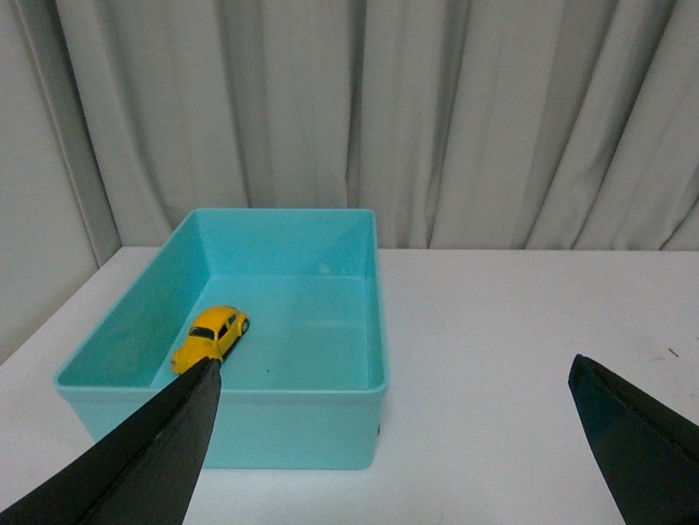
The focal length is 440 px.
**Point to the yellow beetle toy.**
(211, 337)

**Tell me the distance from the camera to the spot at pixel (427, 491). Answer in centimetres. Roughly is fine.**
34 cm

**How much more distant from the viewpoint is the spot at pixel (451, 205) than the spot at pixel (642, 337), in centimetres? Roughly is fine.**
12 cm

